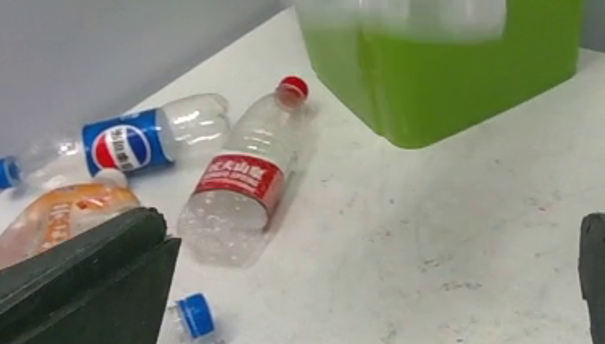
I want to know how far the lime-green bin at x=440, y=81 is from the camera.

Close to 63 cm.

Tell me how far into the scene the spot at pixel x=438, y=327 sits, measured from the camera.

About 50 cm from the camera.

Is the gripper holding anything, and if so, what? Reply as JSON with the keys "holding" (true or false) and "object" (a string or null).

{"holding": false, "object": null}

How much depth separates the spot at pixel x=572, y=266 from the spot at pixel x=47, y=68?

About 24 cm further away.

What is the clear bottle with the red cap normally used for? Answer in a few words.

Holding a drink

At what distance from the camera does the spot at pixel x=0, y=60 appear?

71 cm or so.

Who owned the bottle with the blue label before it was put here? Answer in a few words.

Can't tell from the photo

